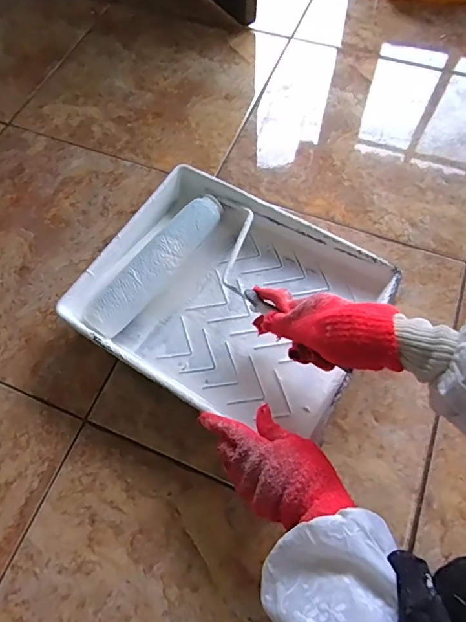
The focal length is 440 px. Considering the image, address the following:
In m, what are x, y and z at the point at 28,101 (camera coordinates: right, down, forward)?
(-0.384, -0.393, 0.792)

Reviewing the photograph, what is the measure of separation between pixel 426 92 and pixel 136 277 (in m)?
1.06

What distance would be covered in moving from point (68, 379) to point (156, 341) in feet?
0.42

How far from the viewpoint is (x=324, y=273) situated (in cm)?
59.3

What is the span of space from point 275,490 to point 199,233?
34.1cm

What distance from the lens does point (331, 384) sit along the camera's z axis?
0.53m

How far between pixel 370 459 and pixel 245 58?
744 millimetres

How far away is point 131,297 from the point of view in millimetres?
568

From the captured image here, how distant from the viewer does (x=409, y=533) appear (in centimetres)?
50.3

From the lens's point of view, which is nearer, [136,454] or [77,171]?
[136,454]

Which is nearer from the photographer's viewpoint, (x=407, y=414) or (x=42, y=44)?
(x=407, y=414)

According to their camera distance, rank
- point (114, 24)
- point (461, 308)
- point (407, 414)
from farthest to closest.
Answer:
1. point (114, 24)
2. point (461, 308)
3. point (407, 414)

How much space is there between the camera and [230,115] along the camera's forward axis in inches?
30.28

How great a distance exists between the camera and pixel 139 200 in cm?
69.5

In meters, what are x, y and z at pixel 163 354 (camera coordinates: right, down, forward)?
(-0.090, 0.054, 0.561)

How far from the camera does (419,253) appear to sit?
0.65 metres

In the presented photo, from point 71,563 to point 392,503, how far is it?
1.208 feet

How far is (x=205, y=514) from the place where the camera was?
51.6cm

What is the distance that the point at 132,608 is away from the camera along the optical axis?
1.577ft

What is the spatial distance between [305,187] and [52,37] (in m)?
0.63

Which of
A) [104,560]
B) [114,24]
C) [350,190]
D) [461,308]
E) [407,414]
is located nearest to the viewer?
[104,560]

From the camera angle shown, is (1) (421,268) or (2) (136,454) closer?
(2) (136,454)

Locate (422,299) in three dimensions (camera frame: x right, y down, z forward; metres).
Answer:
(0.262, -0.016, 0.614)
